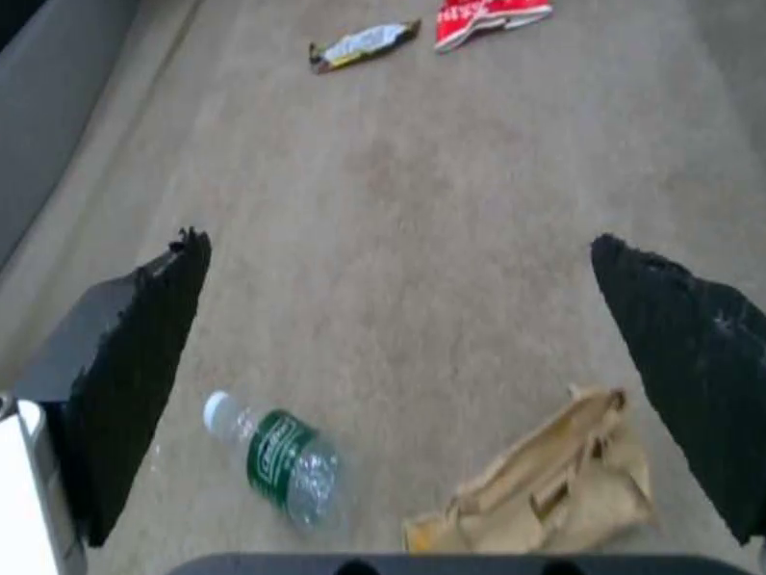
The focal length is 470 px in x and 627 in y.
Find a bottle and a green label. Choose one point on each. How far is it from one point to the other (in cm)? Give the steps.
Bottle: pixel (293, 467), depth ≈ 37.5 cm
Green label: pixel (281, 438), depth ≈ 39.3 cm
Gap in the image plane ≈ 1.8 cm
Depth gap = 39.3 − 37.5 = 1.8 cm
Total distance = √(gap in the image plane² + depth gap²) = √(1.8² + 1.8²) = 2.5 cm
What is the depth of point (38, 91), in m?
0.954
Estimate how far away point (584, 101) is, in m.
0.552
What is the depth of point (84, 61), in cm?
110.2
